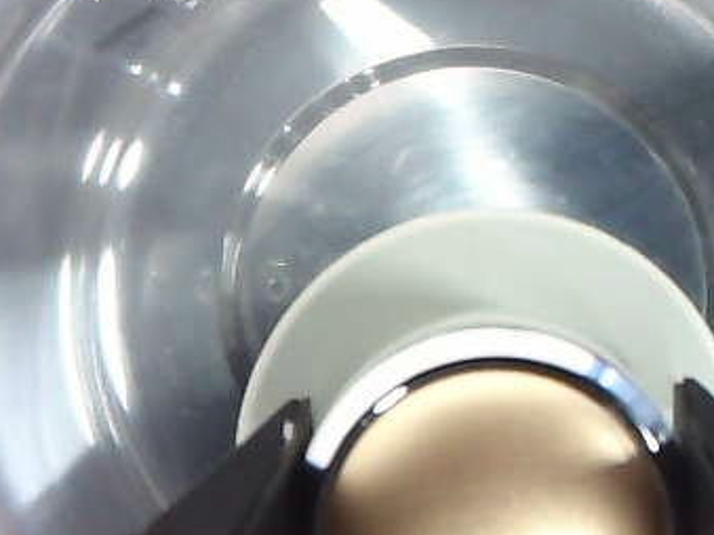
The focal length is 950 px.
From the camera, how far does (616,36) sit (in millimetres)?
227

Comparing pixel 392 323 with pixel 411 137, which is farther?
pixel 411 137

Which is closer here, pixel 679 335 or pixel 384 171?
pixel 679 335

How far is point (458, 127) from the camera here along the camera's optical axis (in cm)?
24.7

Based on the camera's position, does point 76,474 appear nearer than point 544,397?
No

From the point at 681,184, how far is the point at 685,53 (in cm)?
3.7

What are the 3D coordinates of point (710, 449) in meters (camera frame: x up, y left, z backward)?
(-0.016, -0.031, -0.082)

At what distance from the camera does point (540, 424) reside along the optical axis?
0.085m

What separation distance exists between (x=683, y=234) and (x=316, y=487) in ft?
0.585

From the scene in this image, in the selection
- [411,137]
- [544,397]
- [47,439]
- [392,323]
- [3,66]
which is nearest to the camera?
[544,397]

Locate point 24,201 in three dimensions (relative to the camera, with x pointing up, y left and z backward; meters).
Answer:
(0.013, 0.063, -0.197)

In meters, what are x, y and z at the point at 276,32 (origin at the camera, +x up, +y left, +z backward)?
(0.053, 0.018, -0.219)

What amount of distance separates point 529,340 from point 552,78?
6.55 inches

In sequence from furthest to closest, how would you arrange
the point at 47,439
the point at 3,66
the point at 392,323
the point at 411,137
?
the point at 411,137
the point at 47,439
the point at 3,66
the point at 392,323

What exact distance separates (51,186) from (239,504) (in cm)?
13.4

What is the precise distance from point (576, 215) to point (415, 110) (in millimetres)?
51

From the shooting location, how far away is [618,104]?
240 millimetres

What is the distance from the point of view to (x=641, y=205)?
0.804ft

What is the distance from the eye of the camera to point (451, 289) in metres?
0.118

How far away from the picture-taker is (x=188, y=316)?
0.248 metres

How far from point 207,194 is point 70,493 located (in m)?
0.074

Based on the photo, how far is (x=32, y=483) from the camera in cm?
20.0

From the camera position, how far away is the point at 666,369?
0.396ft
